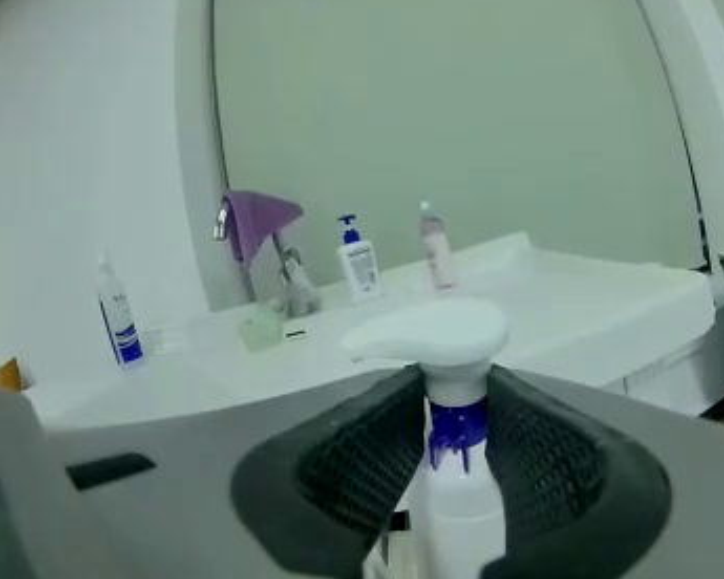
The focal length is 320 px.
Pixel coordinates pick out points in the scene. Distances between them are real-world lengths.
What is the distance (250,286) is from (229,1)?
0.956 meters

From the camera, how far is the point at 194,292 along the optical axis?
827 mm

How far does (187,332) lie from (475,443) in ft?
2.833

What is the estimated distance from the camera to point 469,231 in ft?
2.794

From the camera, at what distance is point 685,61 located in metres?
0.504

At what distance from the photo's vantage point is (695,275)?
0.172m

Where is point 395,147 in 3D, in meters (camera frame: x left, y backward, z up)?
(-0.081, -0.835, 0.396)

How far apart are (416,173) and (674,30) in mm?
1066

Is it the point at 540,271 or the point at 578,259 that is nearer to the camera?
the point at 578,259

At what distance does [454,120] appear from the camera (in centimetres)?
79.0

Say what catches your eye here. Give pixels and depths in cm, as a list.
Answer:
- tap (221, 223): 56.8 cm
- bottle (435, 342): 10.2 cm

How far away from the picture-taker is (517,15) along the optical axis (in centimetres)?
67.6

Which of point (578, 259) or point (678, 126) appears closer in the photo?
point (578, 259)

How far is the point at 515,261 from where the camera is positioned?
0.583m

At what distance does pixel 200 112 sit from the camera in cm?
84.6

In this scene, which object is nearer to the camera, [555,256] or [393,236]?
[555,256]

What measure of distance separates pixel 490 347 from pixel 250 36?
1.171 metres

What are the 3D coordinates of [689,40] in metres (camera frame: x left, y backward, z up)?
(-1.018, -0.449, 0.775)
